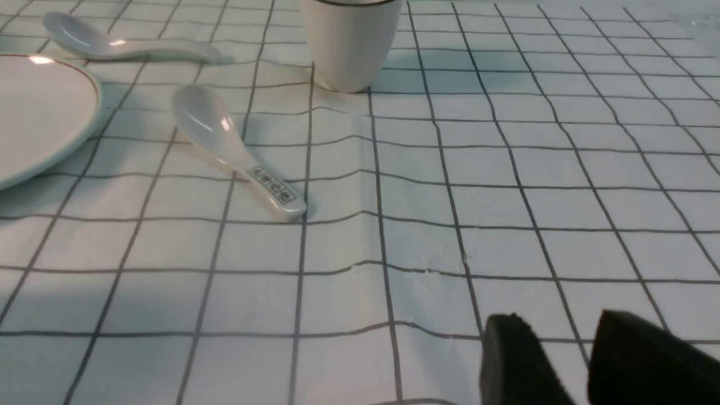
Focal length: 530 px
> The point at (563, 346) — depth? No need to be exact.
25 centimeters
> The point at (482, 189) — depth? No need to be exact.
34 centimeters
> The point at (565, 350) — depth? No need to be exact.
25 centimeters
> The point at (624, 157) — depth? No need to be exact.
37 centimeters
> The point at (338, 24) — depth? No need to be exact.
38 centimeters
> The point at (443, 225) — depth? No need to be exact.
31 centimeters
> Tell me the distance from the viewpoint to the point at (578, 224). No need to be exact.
32 centimeters
